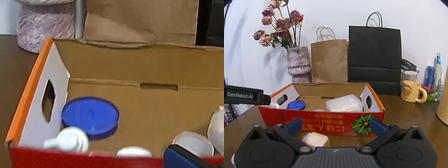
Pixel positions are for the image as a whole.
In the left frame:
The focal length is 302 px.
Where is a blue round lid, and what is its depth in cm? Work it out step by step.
Pixel: (90, 116)
Opposite edges: (65, 104), (116, 128)
Size in the image = √((116 - 65)² + (128 - 104)²) = 56 px
Actual size ≈ 6.8 cm
Distance = focal length × actual size / size in the image = 302 × 6.8 / 56 = 36.7 cm
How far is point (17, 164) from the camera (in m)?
0.223
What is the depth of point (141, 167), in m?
0.212
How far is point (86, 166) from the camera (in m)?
0.216
